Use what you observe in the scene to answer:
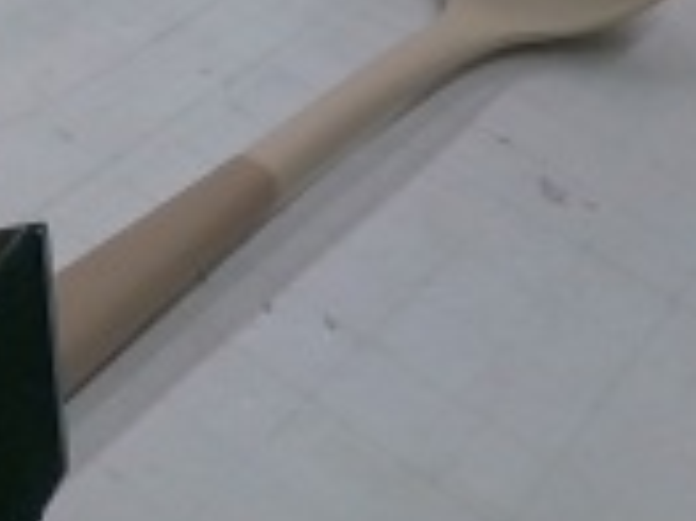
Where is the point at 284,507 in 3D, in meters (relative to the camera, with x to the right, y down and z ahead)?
(-0.012, 0.047, 0.220)

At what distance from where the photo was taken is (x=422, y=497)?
0.738 ft

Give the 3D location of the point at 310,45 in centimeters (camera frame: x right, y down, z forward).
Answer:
(-1.0, -6.0, 31.8)

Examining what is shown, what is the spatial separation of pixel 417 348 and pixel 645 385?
0.05 m

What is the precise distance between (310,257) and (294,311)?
0.02 m

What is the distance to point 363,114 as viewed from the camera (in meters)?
0.28

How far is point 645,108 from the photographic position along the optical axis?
1.043ft

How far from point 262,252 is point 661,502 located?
10.2 centimetres

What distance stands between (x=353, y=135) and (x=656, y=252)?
79 millimetres

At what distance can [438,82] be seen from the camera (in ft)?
1.02

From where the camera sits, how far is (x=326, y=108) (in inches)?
10.92

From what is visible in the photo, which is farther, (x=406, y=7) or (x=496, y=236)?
(x=406, y=7)

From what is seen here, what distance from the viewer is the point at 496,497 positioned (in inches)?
8.94

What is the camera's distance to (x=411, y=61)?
0.30 m

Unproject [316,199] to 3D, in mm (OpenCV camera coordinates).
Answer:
(-7, -15, 277)

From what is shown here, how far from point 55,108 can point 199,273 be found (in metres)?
0.07

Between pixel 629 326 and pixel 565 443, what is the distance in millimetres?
38

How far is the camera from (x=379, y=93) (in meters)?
0.29

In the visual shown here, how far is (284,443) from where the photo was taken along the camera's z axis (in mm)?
229
